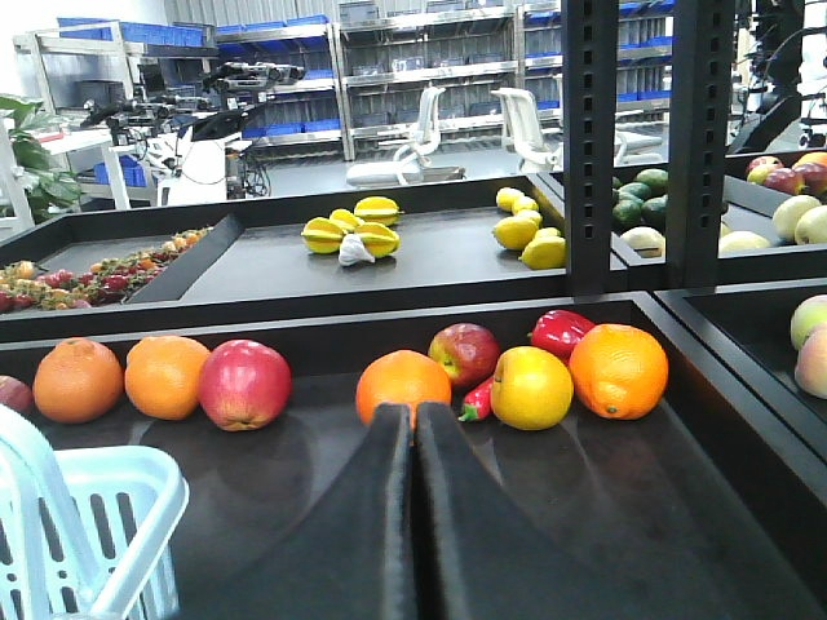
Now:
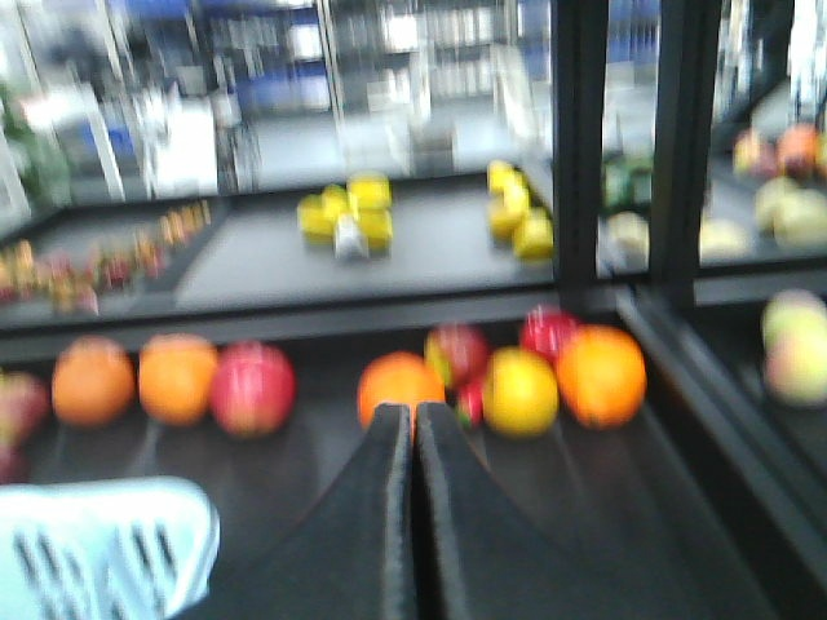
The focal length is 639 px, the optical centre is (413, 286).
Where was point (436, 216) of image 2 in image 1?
[444, 231]
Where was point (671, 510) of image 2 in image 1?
[700, 508]
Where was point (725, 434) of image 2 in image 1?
[759, 423]
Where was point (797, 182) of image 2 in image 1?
[816, 200]
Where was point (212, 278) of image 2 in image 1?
[212, 284]
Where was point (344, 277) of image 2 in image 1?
[347, 281]
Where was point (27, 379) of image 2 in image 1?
[11, 373]
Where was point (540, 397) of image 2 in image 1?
[553, 390]
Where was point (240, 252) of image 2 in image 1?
[243, 263]
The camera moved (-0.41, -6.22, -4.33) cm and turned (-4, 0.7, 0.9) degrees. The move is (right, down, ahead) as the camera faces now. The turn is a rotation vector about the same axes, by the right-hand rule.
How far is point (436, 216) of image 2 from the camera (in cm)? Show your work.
In image 1: (444, 231)
Lens distortion: small
Corrected for the turn = (444, 231) rotated by (4, -0.7, -0.9) degrees = (435, 185)
Disparity in y = 185 − 216 = -31 px
Pixels from centre = 185 − 286 = -101 px
Depth = (focal length × move down − pixels from centre × move ahead) / disparity = (639 × (-6.22) − (-101) × (-4.33)) / (-31) = (-3974.58 − 437.33) / (-31) = -4411.91 / (-31) = 142.3 cm
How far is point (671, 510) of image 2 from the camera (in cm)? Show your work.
In image 1: (700, 508)
Lens distortion: small
Corrected for the turn = (700, 508) rotated by (4, -0.7, -0.9) degrees = (688, 454)
Disparity in y = 454 − 510 = -56 px
Pixels from centre = 454 − 286 = 168 px
Depth = (focal length × move down − pixels from centre × move ahead) / disparity = (639 × (-6.22) − 168 × (-4.33)) / (-56) = (-3974.58 − (-727.44)) / (-56) = -3247.14 / (-56) = 58.0 cm
